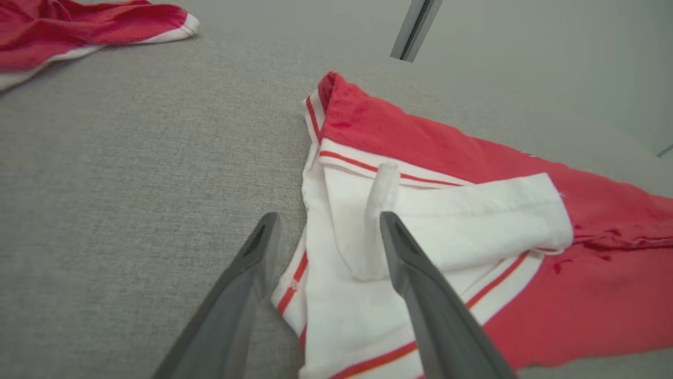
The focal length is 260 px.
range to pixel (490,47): 64.3 cm.
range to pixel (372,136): 16.4 cm.
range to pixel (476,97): 33.0 cm.
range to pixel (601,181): 18.1 cm.
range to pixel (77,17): 19.1 cm.
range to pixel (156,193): 13.3 cm.
